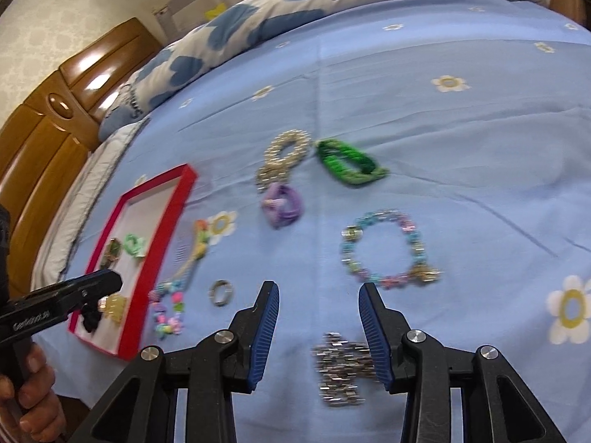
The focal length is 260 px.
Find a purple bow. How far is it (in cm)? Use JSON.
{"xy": [280, 204], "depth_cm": 23.0}
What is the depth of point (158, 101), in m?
0.766
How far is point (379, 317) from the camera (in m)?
0.089
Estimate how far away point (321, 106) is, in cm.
32.8
